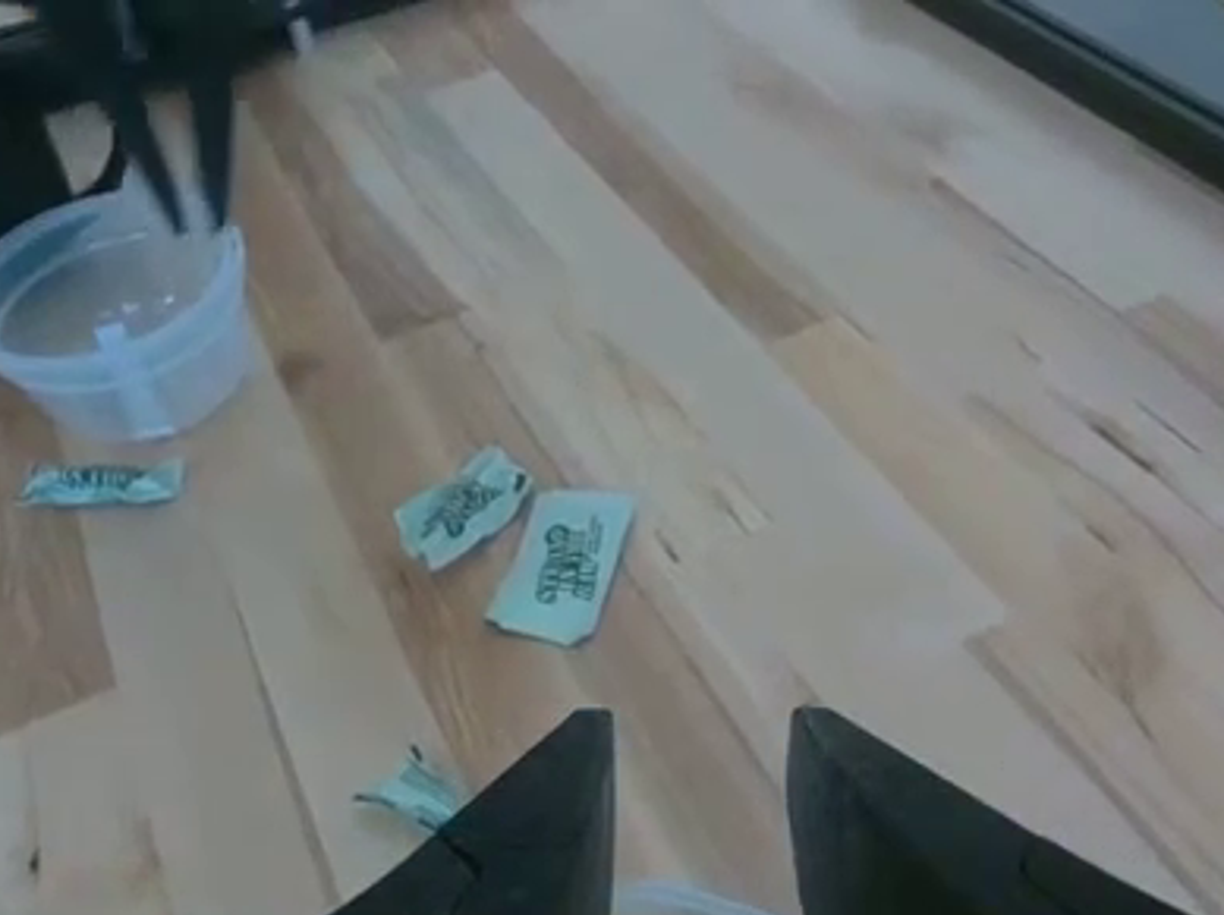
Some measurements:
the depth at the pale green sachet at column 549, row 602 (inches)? 13.3
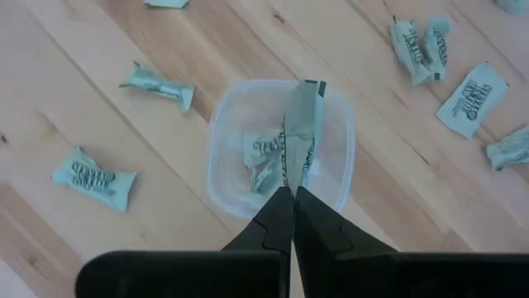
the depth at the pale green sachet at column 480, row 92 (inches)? 9.0
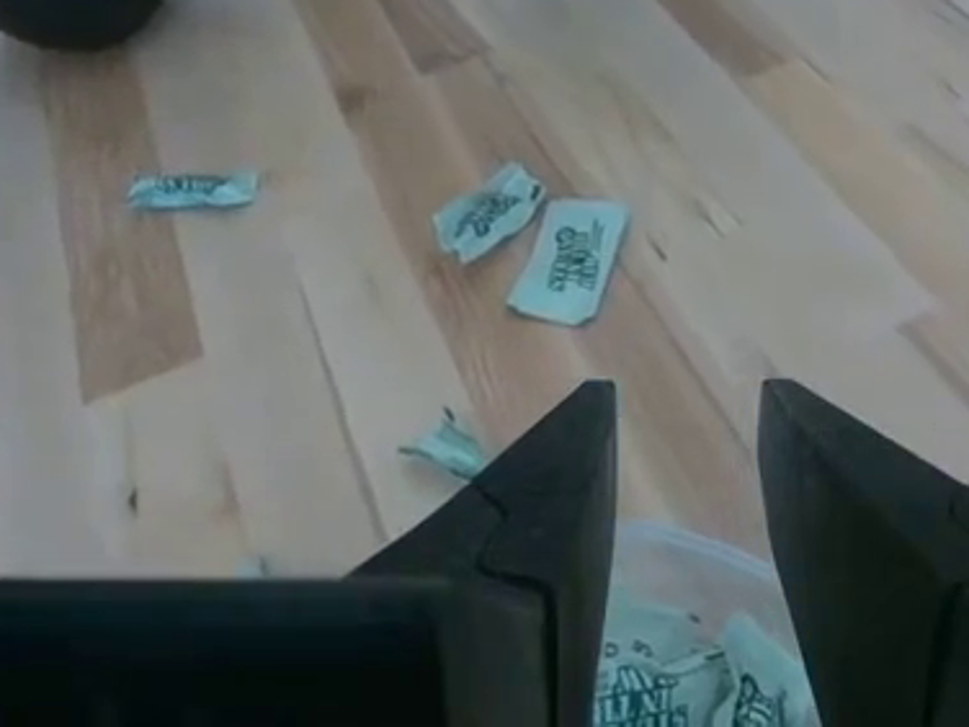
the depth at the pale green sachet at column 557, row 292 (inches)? 13.3
